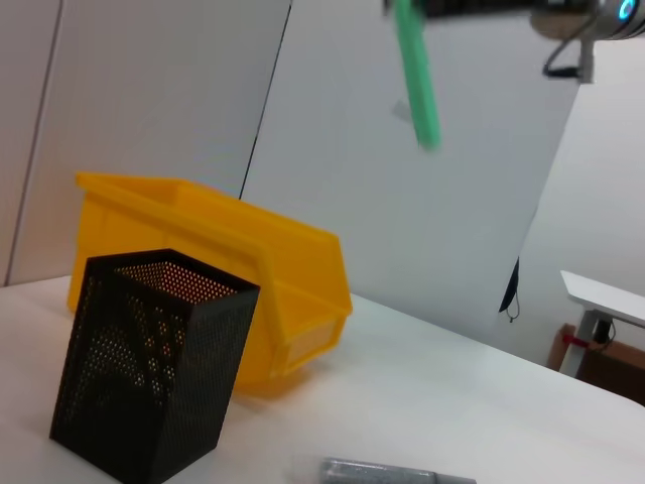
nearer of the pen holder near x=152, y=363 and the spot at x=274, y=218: The pen holder near x=152, y=363
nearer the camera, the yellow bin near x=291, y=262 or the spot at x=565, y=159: The yellow bin near x=291, y=262
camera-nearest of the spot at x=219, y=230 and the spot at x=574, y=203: The spot at x=219, y=230
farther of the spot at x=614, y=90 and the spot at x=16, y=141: The spot at x=614, y=90
